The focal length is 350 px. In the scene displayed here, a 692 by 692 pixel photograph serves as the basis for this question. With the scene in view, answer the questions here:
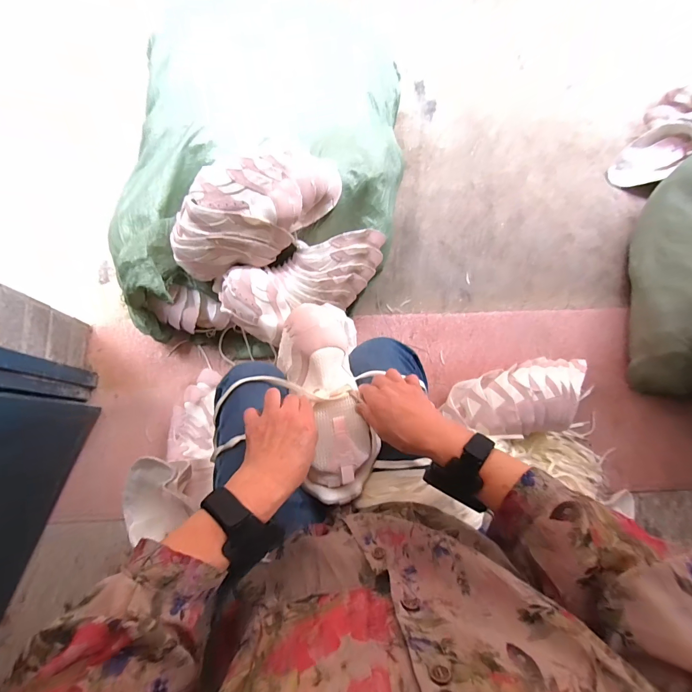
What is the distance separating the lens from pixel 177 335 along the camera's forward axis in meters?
0.92

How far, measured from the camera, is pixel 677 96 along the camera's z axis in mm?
1198

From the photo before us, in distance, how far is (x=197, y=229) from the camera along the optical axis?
69.9 centimetres

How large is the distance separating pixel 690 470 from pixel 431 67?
1631 mm

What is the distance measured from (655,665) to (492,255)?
41.24 inches

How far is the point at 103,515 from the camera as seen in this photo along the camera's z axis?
846 millimetres

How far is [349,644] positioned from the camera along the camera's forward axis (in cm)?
22.1

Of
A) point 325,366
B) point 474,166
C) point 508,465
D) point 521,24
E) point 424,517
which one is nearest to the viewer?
point 508,465

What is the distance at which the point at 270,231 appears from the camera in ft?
2.35

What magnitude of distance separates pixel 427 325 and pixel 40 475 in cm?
99.5

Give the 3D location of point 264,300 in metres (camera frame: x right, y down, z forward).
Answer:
(-0.176, -0.098, 0.745)

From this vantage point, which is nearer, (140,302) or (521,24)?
(140,302)

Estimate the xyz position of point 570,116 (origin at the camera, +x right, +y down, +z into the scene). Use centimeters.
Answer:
(85.8, -87.8, 131.8)

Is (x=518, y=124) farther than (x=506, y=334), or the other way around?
(x=518, y=124)

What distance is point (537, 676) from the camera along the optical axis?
184 mm

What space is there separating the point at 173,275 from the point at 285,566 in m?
0.67

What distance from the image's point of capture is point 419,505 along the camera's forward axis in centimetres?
40.9

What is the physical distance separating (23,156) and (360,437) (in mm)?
1945

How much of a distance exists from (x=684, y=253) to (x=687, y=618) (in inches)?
40.02

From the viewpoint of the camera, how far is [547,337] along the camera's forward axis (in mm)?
1013

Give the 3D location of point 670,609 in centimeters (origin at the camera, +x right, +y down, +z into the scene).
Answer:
(20.6, 16.7, 21.9)

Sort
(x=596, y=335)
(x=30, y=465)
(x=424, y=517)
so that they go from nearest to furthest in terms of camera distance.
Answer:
(x=424, y=517), (x=30, y=465), (x=596, y=335)

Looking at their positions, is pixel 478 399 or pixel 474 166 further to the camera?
pixel 474 166
